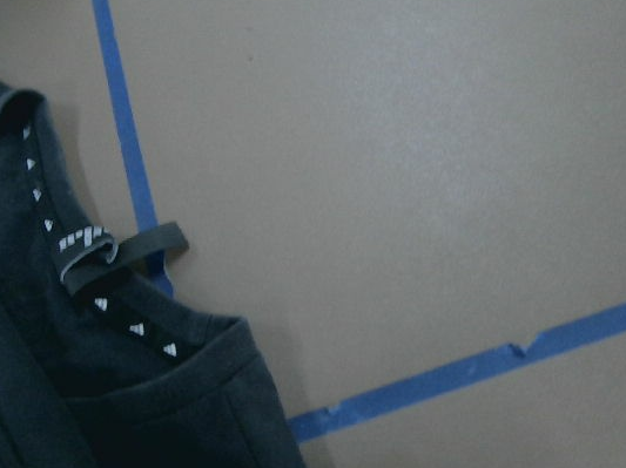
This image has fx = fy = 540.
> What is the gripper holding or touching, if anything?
No gripper is visible in the photo, so nothing can be seen being held or touched by it.
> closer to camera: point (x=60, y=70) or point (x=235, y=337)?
point (x=235, y=337)
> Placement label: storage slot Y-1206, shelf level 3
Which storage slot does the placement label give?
Y-1206
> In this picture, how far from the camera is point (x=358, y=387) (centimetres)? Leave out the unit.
20.7
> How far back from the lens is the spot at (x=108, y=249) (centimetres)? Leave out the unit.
23.8
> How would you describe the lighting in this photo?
Dim and rather dull
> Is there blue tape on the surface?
Yes, strips of blue tape run across the surface.
